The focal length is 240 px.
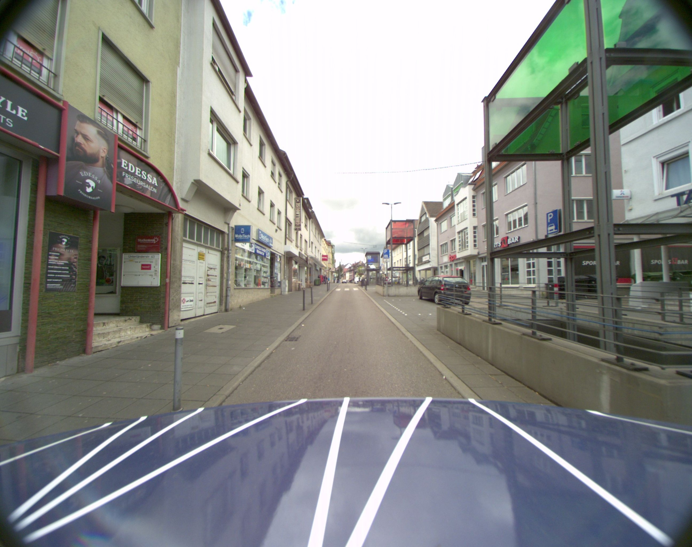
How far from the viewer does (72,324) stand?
13.6 ft

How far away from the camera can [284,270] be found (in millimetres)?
18081

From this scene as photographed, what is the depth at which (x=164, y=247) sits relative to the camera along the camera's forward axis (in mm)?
6062

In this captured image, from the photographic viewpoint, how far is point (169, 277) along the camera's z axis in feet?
20.9

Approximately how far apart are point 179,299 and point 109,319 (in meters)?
1.54

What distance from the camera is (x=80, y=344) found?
4194 millimetres

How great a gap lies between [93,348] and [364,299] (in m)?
12.7

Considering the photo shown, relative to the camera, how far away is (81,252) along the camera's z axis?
14.0 ft

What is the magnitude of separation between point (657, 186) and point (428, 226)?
94.4 ft

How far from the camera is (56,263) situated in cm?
394

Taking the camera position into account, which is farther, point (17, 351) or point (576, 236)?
point (576, 236)

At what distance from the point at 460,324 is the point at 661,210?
11604 mm

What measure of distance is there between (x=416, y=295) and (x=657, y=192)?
37.3 ft

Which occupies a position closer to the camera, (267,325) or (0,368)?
(0,368)

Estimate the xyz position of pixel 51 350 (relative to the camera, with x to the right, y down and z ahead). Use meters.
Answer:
(-4.66, 1.16, 3.83)

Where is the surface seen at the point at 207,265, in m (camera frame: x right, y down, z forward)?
(-4.79, -0.38, 8.32)

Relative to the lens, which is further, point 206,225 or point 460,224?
point 460,224

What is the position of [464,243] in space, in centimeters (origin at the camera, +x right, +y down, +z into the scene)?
(1188, -331, 2462)

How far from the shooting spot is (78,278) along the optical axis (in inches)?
167

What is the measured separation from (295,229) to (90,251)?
17562 mm

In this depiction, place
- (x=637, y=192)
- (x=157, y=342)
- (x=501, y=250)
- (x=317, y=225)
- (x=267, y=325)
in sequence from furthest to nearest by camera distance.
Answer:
(x=317, y=225) → (x=501, y=250) → (x=637, y=192) → (x=267, y=325) → (x=157, y=342)

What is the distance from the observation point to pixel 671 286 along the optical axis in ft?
33.7

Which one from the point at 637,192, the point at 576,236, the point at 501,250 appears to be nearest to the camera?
the point at 637,192
